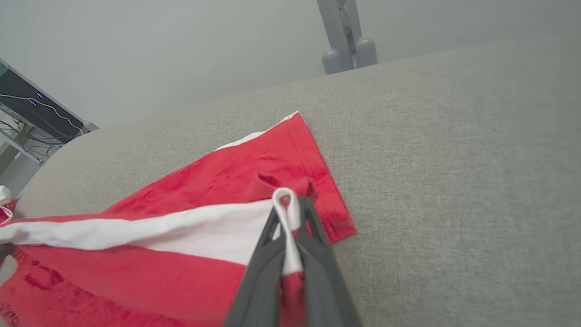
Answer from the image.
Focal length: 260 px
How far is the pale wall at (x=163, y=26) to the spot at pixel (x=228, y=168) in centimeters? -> roughly 53 cm
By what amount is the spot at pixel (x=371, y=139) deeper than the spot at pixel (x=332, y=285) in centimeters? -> roughly 15 cm
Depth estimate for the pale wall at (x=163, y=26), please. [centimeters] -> roughly 59 cm
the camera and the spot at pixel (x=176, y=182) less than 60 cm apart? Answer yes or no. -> yes
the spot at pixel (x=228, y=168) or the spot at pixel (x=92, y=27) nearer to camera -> the spot at pixel (x=228, y=168)
